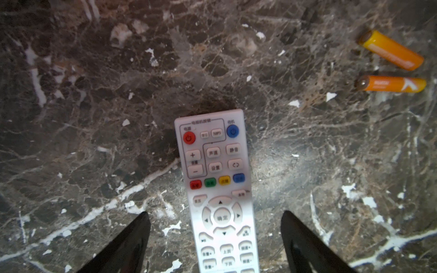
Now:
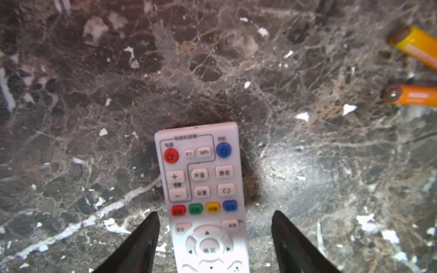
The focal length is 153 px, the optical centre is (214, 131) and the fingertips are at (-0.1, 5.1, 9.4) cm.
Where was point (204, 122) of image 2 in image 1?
[214, 110]
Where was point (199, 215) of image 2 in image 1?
[213, 188]
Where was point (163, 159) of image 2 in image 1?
[183, 141]
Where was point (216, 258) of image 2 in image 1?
[228, 224]
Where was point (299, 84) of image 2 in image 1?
[290, 77]
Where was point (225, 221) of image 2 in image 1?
[235, 192]
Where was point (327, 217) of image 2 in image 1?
[318, 188]
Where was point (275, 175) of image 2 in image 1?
[274, 153]
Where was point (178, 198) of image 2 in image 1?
[196, 173]
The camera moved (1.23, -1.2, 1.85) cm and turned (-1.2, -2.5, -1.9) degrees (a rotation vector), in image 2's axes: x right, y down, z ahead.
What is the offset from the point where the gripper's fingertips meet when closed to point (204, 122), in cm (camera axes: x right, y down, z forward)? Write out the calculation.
In image 1: (214, 110)
Lens distortion: small
Without the rotation = (214, 110) rotated by (1.2, 2.5, 1.9) degrees = (221, 107)
Shift in x = 221 - 204 = 17 px
Pixels from centre = 221 - 214 = 7 px
Depth = (focal length * move right - pixels from centre * move ahead) / shift = (153 * 1.23 - 7 * 1.85) / 17 = (188.19 - 12.95) / 17 = 175.24 / 17 = 10.3 cm
Right of the camera = (x - centre x) * depth / focal length = (204 - 214) * 10.3 / 153 = -0.7 cm
Down from the camera = (y - centre y) * depth / focal length = (122 - 131) * 10.3 / 153 = -0.6 cm
Offset = (right, down, depth) - fingertips = (-0.7, -0.6, 10.3) - (-0.1, 5.1, 9.4) = (-0.6, -5.7, 0.9) cm
Would closing now pinch that exact spot? no
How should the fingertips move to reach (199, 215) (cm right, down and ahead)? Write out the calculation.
In image 1: (213, 188)
Lens distortion: small
Without the rotation = (213, 188) rotated by (1.2, 2.5, 1.9) degrees = (218, 184)
Shift in y = 184 - 215 = -31 px
Pixels from centre = 184 - 131 = 53 px
Depth = (focal length * move down - pixels from centre * move ahead) / shift = (153 * (-1.2) - 53 * 1.85) / (-31) = (-183.6 - 98.05) / (-31) = -281.65 / (-31) = 9.1 cm
Right of the camera ≈ -0.9 cm
Down from the camera ≈ 4.7 cm
Offset = (right, down, depth) - fingertips = (-0.9, 4.7, 9.1) - (-0.1, 5.1, 9.4) = (-0.8, -0.4, -0.3) cm
Would closing now pinch that exact spot? yes
